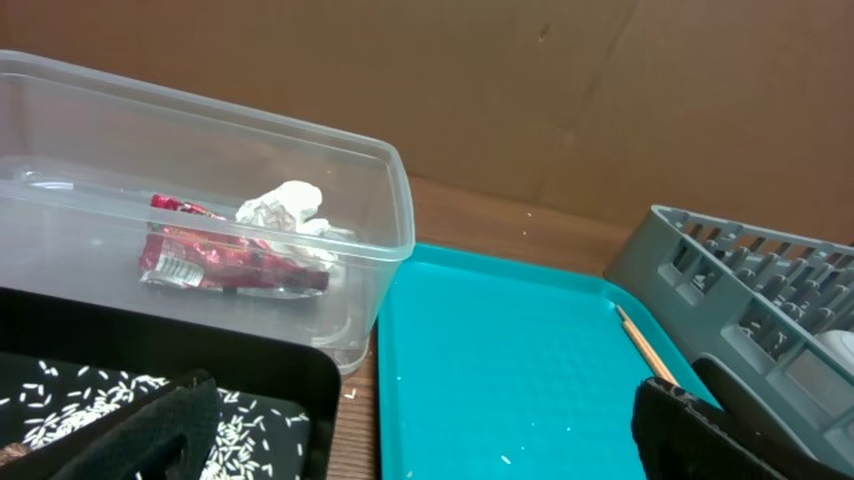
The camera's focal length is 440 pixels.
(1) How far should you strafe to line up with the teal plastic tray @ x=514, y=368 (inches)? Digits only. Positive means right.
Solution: 2.8
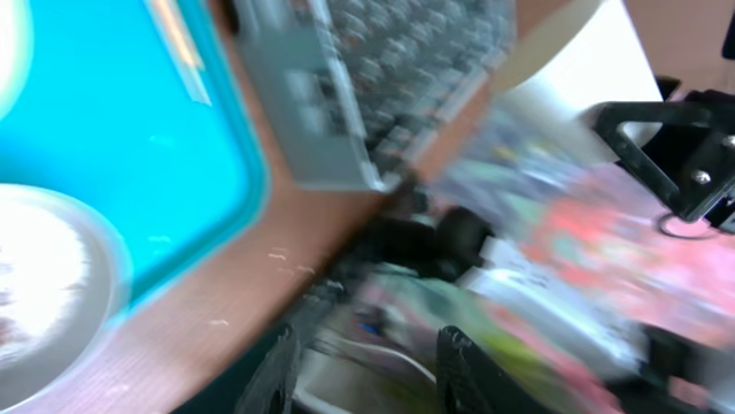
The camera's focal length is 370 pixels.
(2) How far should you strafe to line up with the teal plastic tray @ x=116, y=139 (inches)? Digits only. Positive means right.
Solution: -7.0
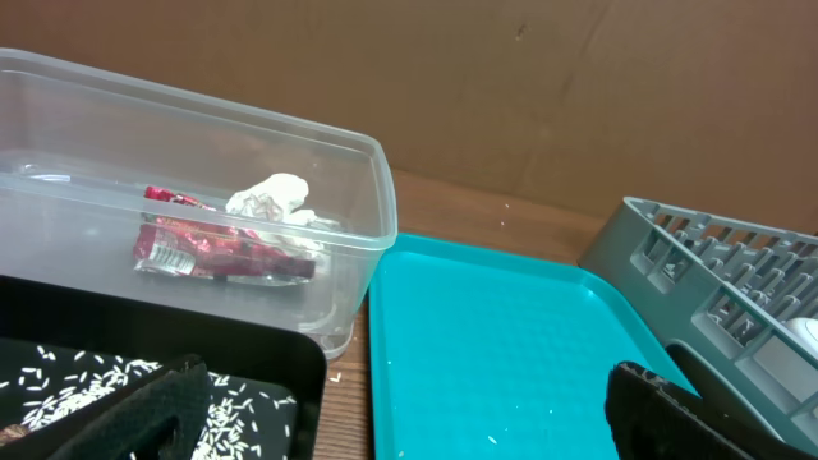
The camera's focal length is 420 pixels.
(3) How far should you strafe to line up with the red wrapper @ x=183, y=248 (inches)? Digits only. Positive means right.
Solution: -5.1
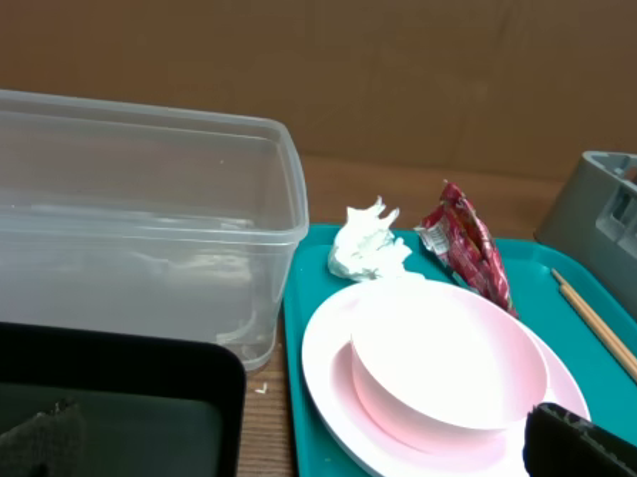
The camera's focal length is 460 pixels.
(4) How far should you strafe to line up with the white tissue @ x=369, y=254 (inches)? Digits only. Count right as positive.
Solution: 2.1
